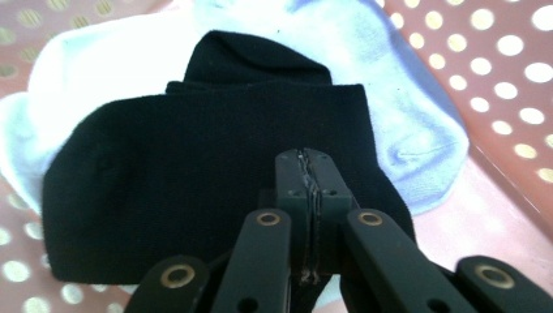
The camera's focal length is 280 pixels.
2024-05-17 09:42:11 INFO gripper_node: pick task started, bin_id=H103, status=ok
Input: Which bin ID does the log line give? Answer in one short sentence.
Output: The bin ID is H103.
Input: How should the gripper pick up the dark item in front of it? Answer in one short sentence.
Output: Pinch a fold of the soft fabric firmly and lift it straight up.
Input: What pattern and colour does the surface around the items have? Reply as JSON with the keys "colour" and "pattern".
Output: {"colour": "pink", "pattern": "polka dots"}
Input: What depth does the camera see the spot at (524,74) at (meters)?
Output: Approx. 0.114 metres.
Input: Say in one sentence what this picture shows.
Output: A dark robot gripper reaches towards a folded black fabric item that lies on top of white and pale blue fabric items, with pink polka-dot material around them.
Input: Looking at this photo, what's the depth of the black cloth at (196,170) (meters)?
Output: Approx. 0.125 metres.
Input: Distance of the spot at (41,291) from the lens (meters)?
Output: Approx. 0.100 metres.
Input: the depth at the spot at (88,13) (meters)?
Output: Approx. 0.150 metres.
